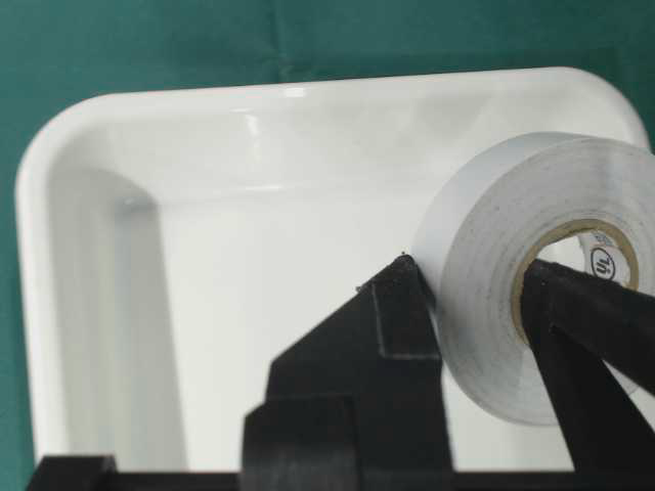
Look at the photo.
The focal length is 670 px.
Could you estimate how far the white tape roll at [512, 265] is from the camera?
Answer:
153 mm.
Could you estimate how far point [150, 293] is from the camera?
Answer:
243 mm.
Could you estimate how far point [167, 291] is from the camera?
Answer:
244 mm.
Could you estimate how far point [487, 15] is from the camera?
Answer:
295 mm.
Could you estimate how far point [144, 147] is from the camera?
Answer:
218 mm.
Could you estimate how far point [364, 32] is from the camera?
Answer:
282 mm.
